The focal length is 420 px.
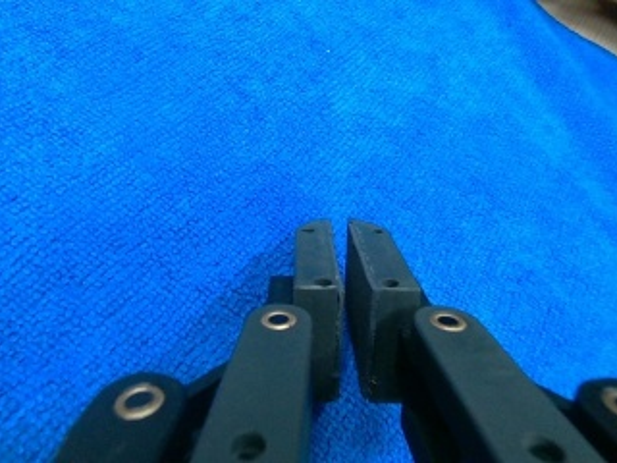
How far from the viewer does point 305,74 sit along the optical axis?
17.7 centimetres

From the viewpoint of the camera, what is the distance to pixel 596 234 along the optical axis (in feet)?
0.639

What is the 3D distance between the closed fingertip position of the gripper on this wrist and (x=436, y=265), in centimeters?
6.6

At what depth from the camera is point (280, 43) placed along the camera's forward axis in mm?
179

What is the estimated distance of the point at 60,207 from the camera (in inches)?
4.01

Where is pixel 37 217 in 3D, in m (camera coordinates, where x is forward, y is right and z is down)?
(0.098, -0.065, -0.003)

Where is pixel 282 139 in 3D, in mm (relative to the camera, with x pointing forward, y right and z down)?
(162, -10, -35)

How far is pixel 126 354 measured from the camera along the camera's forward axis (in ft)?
0.311

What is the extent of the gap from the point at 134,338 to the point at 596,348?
0.168 m

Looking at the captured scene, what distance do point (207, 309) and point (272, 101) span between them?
0.094 meters

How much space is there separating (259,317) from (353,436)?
5.0 cm

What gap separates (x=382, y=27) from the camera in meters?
0.206

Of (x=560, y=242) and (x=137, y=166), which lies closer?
(x=137, y=166)

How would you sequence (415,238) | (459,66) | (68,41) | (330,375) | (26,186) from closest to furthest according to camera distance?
(330,375) < (26,186) < (68,41) < (415,238) < (459,66)

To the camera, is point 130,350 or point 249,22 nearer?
point 130,350

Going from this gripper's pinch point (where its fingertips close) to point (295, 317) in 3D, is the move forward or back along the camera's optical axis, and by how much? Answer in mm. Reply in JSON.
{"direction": "back", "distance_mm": 43}

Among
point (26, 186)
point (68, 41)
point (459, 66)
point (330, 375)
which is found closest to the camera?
point (330, 375)

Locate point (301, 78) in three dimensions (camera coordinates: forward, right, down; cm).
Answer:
(17.6, -0.3, -6.4)

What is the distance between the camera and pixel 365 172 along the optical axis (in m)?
0.170

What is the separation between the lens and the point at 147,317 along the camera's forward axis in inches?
3.92

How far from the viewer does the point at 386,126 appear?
7.19 inches

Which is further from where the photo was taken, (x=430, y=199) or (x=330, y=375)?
(x=430, y=199)

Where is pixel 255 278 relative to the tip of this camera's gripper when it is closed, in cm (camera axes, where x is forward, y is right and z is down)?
(0.9, -2.2, 0.6)

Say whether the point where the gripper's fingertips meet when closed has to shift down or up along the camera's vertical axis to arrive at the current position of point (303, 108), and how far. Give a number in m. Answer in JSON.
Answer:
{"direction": "up", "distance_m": 0.058}

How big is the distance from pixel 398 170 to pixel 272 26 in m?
0.083

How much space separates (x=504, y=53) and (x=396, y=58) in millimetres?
71

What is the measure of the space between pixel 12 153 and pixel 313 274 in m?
0.085
